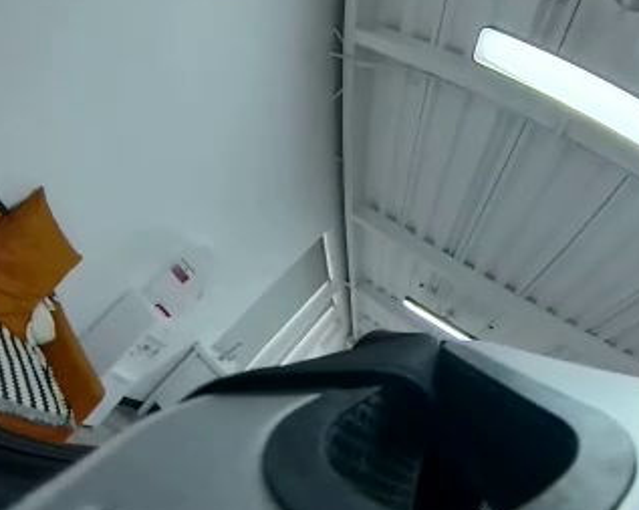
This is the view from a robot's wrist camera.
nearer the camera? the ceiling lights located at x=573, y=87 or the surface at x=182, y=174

I'd say the ceiling lights located at x=573, y=87.

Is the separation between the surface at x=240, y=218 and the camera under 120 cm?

no

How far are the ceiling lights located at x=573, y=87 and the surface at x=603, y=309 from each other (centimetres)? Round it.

It comes to 226 cm.

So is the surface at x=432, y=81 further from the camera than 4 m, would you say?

no

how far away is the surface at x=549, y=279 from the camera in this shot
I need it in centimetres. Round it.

Around 224 cm.

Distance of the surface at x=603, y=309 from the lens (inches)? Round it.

78 in, roughly.

